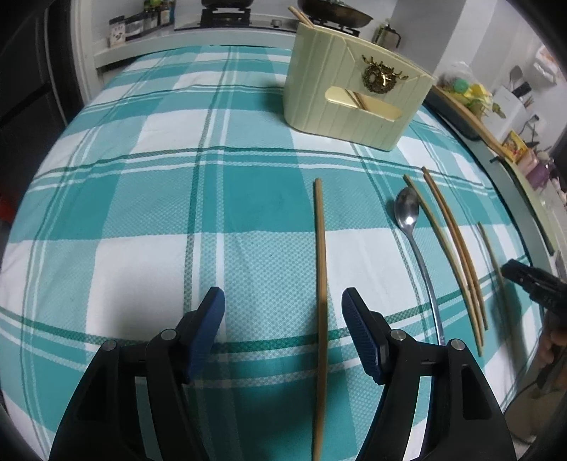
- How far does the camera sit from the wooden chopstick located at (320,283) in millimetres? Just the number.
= 144
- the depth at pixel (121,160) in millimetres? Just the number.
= 168
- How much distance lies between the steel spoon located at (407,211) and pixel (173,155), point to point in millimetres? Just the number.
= 227
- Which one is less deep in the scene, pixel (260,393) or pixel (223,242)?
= pixel (260,393)
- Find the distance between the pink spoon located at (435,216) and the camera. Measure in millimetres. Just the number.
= no pink spoon in this image
